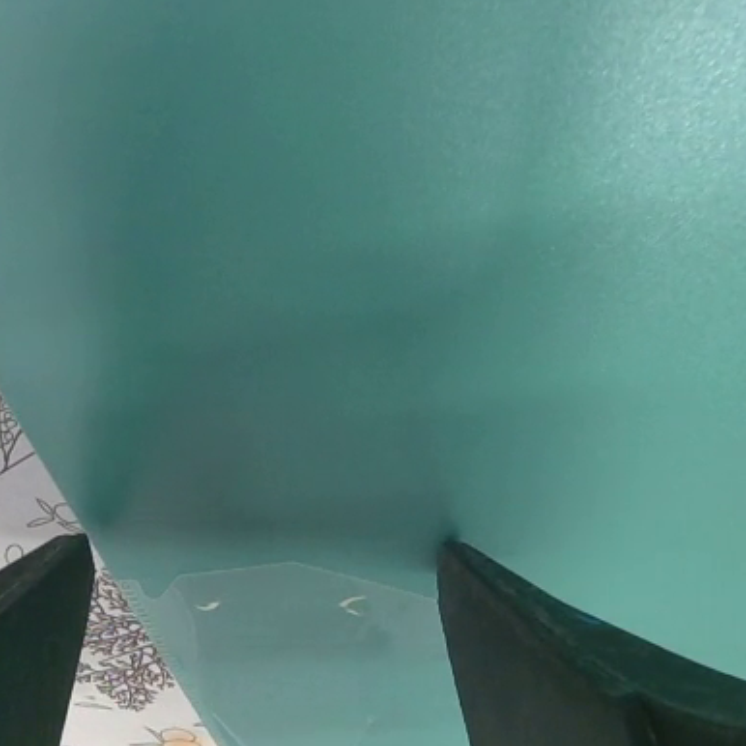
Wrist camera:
Tell me the along-axis distance from the gripper's tips to the thin teal-green folder. 1.3 cm
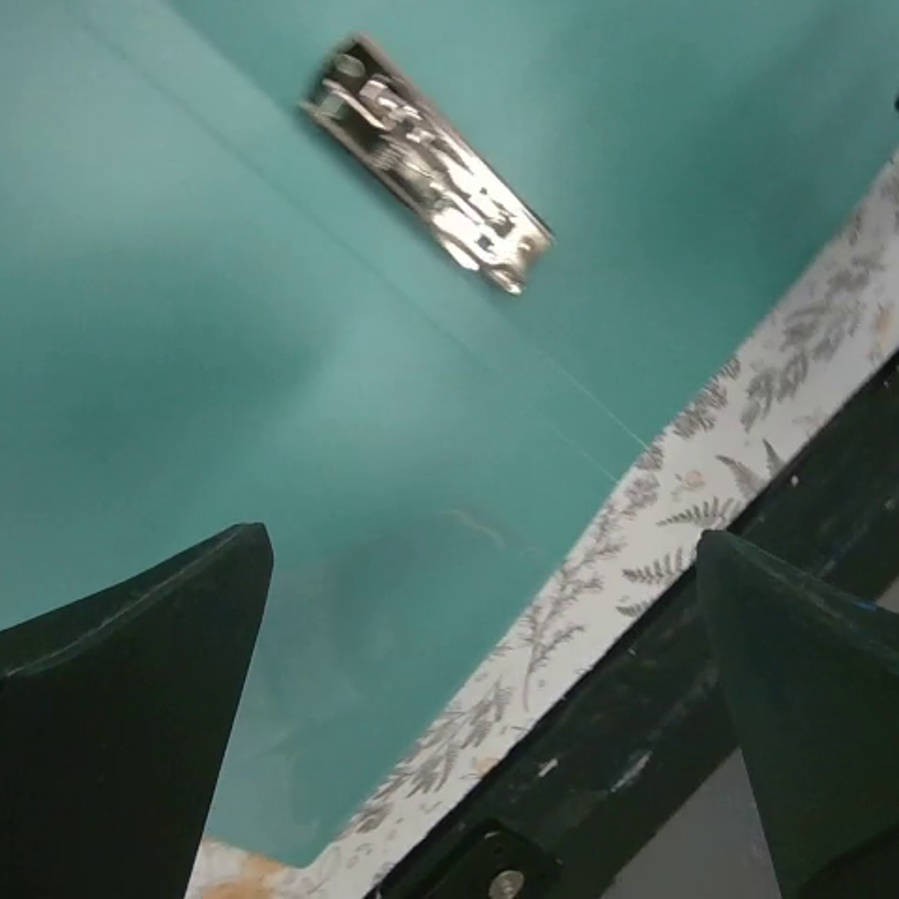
Tell me the along-axis distance from the gripper's tips to the silver clip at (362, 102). 16.6 cm
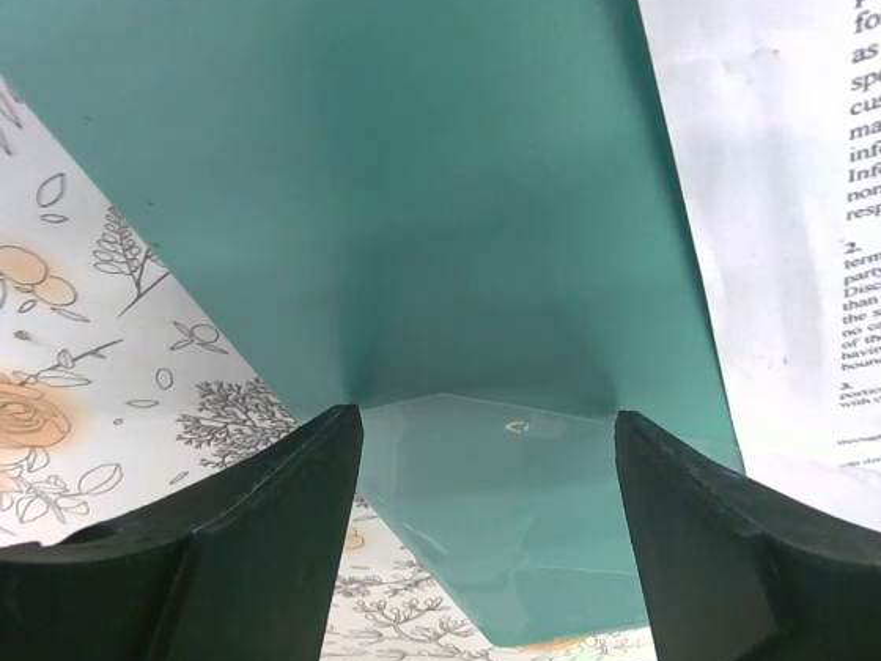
Tell me the along-axis distance from the gripper's tips to the thin teal-green folder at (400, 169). 1.4 cm
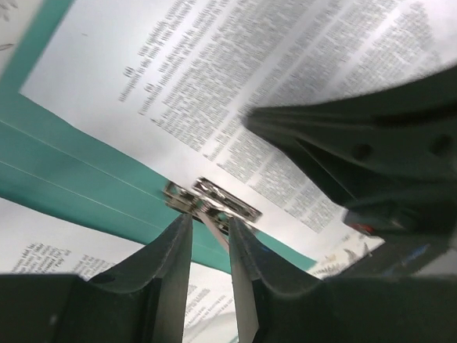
Tell me the along-axis distance from the gripper's tips to the sheet at (16, 239). 1.3 cm
